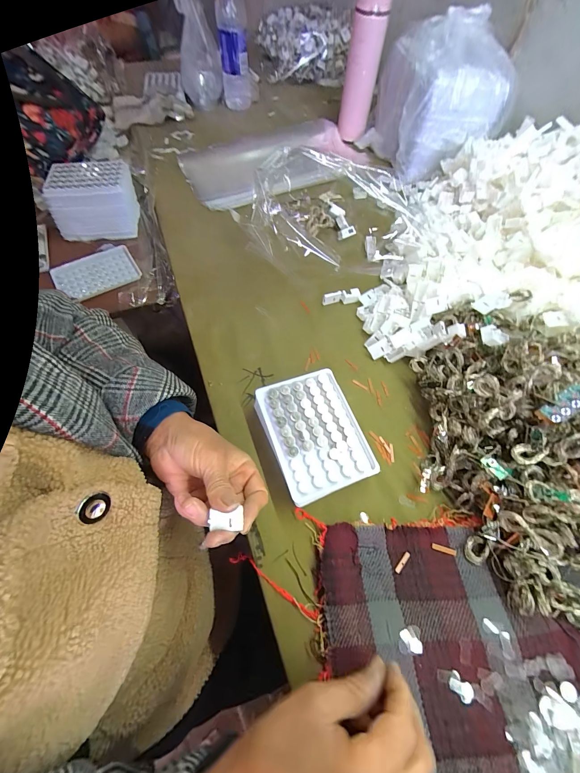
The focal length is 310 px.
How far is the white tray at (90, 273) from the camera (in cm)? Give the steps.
Edge pixels: (56, 289), (134, 260)
Physical size ≈ 14.5 cm
Size in pixels = √((134 − 56)² + (289 − 260)²) = 83 px
Depth = focal length × physical size ÷ size in pixels = 310 × 14.5 ÷ 83 = 54.2 cm
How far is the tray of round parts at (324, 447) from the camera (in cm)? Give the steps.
Edge pixels: (287, 379), (338, 491)
Physical size ≈ 13.5 cm
Size in pixels = √((338 − 287)² + (491 − 379)²) = 123 px
Depth = focal length × physical size ÷ size in pixels = 310 × 13.5 ÷ 123 = 34.0 cm
